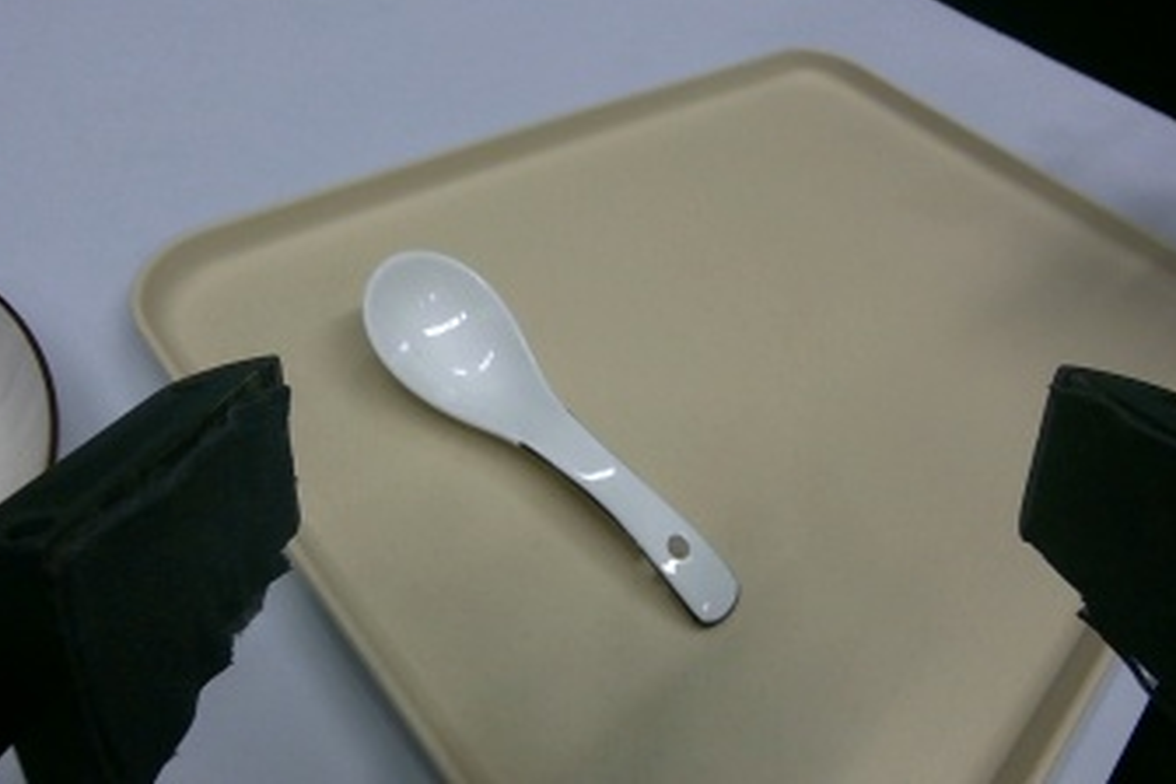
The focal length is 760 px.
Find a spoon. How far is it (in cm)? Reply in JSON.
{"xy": [537, 418], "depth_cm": 22.0}
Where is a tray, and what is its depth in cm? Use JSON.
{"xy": [929, 348], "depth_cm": 28.4}
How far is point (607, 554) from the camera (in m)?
0.20
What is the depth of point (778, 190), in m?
0.34
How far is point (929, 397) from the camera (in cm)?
26.5
